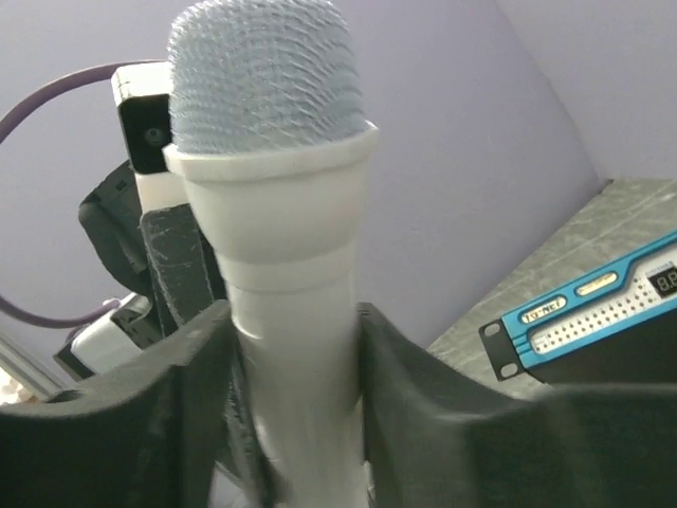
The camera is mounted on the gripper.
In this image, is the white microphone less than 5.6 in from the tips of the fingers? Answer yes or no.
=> Yes.
